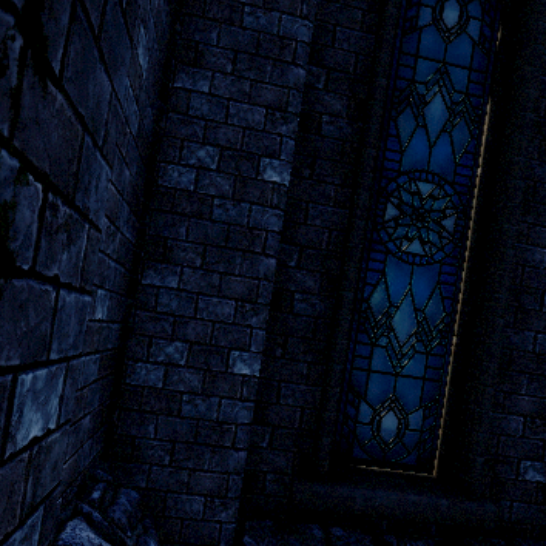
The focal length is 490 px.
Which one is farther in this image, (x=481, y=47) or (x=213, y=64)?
(x=481, y=47)

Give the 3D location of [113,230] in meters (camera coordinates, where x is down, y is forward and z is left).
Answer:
(-0.23, 3.00, 0.95)

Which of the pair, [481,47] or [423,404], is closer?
[423,404]

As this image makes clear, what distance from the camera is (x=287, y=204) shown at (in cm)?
417

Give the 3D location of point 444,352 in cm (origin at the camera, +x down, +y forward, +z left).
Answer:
(76, 451, -160)

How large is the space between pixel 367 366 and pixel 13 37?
4.02 meters

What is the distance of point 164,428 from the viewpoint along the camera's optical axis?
3563 mm

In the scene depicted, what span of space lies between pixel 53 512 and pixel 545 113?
4.91 m

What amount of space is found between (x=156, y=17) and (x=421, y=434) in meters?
3.91

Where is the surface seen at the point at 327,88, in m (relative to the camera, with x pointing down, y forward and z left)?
(-1.51, 4.33, -0.46)

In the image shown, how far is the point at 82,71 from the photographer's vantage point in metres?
1.13

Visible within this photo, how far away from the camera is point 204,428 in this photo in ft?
11.8

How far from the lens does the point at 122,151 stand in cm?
296

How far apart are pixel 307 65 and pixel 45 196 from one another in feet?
12.3

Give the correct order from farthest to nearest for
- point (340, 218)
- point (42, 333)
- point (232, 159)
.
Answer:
1. point (340, 218)
2. point (232, 159)
3. point (42, 333)

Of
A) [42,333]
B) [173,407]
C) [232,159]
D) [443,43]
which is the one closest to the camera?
[42,333]

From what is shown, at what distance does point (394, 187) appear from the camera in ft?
15.2

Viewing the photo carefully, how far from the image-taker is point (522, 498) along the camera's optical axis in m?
4.15

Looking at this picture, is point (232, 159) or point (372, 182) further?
point (372, 182)

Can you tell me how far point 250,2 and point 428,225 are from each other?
236 centimetres

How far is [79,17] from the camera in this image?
107 centimetres

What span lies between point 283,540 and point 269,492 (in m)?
0.38

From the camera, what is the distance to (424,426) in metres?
4.41
